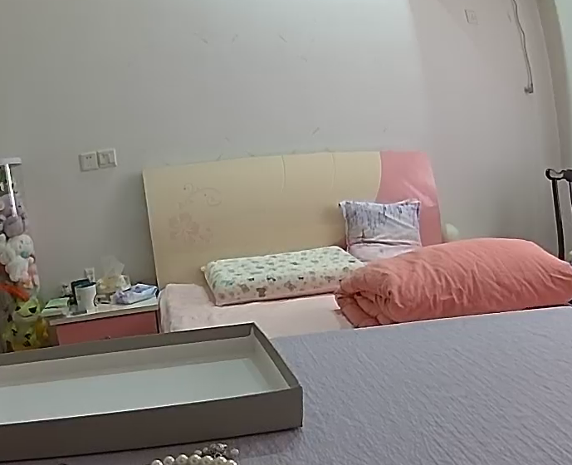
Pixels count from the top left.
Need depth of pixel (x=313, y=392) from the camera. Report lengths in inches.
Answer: 18.0
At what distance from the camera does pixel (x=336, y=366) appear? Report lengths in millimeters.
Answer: 519
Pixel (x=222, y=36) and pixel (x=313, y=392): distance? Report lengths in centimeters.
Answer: 231.6
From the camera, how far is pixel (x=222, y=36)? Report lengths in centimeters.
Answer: 245.2
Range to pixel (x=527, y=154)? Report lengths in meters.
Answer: 2.959
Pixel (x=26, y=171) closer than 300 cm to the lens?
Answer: yes
